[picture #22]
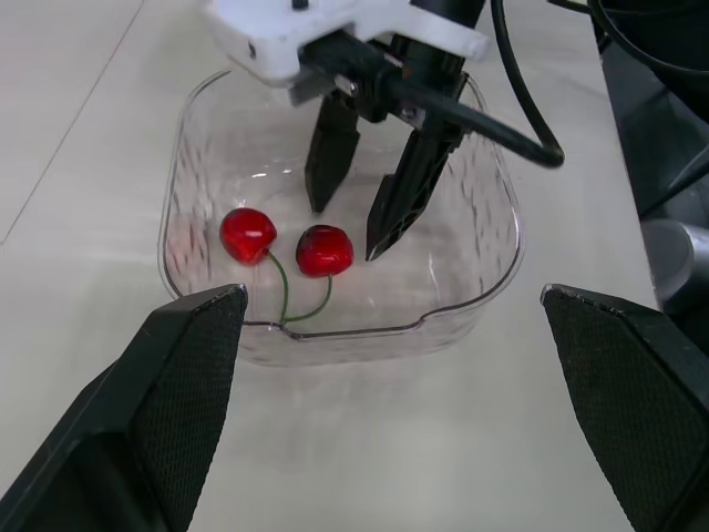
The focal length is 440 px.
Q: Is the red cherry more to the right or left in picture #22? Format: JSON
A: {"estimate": "left"}
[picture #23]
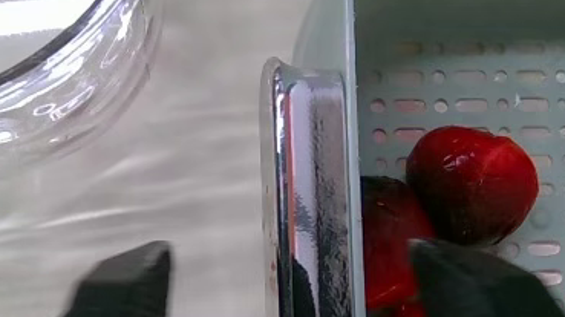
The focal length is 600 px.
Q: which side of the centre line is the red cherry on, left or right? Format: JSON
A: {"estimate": "right"}
